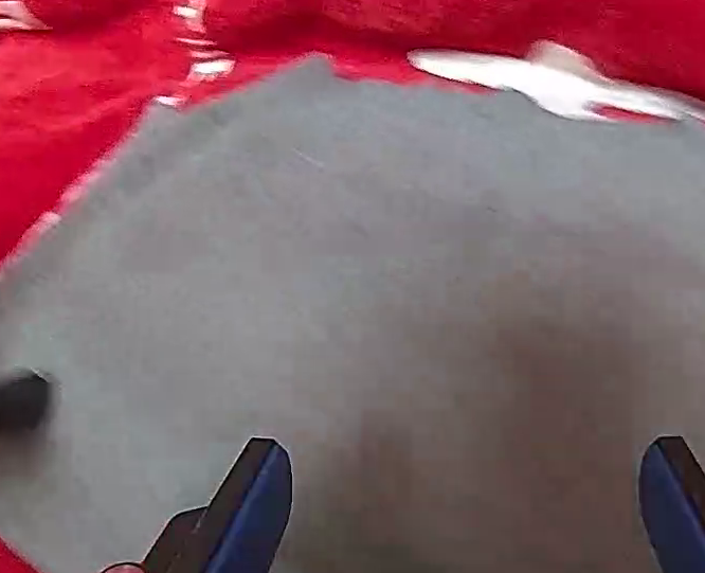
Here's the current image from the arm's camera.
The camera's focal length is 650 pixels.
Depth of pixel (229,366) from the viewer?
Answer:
21.9 cm
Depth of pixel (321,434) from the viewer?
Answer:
20.1 cm
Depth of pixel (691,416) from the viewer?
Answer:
18.2 cm
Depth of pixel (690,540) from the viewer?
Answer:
8.1 cm
